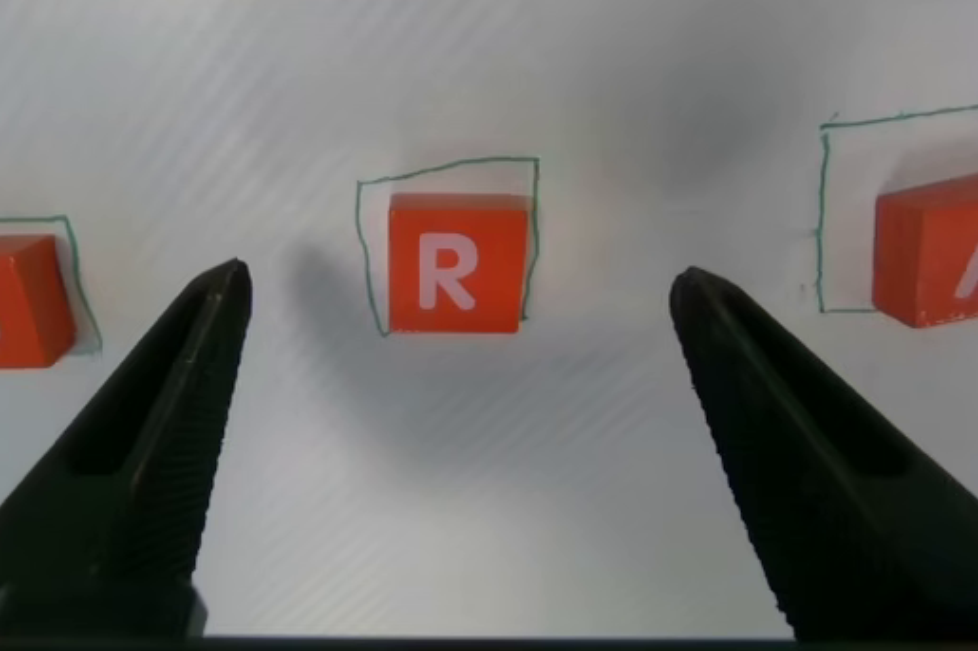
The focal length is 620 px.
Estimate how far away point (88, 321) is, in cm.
15.4
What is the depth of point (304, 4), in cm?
12.7
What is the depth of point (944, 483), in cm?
7.5
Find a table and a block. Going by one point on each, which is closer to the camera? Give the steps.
Table: pixel (420, 519), depth ≈ 17.7 cm
Block: pixel (961, 253), depth ≈ 13.2 cm
Comparison: 13.2 < 17.7
Closer to the camera: block
